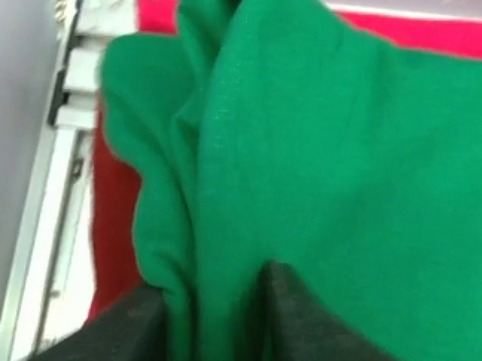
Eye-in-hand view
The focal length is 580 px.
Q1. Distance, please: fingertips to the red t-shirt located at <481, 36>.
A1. 15.4 centimeters

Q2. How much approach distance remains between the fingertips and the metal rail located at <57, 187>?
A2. 9.2 centimeters

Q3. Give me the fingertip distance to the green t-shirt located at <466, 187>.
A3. 9.2 centimeters

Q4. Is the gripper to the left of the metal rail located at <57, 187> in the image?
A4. No

